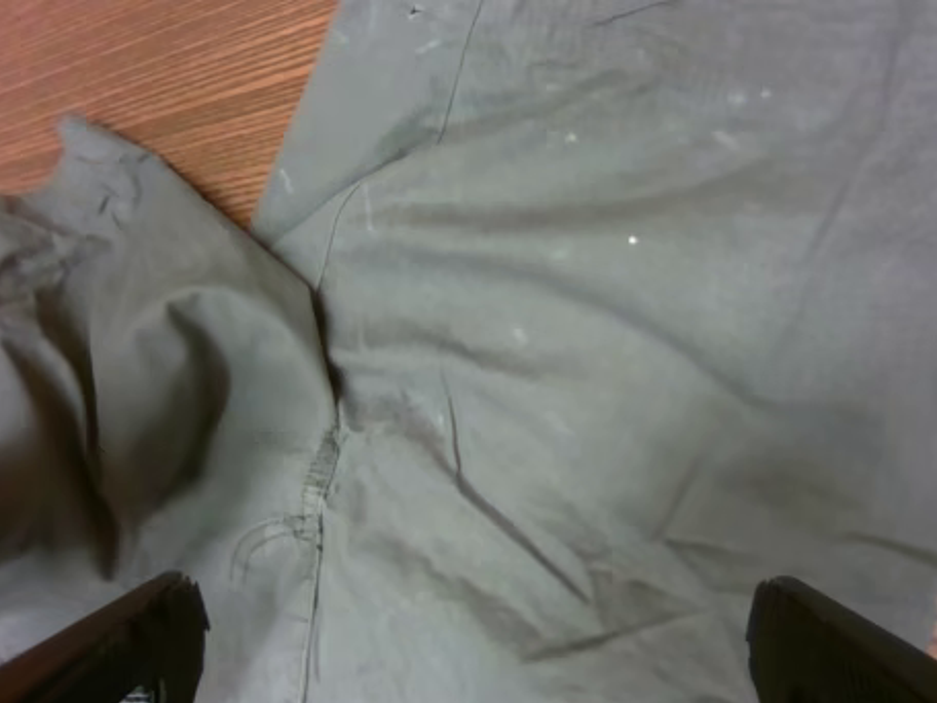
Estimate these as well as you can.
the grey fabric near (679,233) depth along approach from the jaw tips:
178 mm
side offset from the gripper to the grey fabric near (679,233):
right 76 mm
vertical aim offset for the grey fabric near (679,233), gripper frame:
up 13 mm
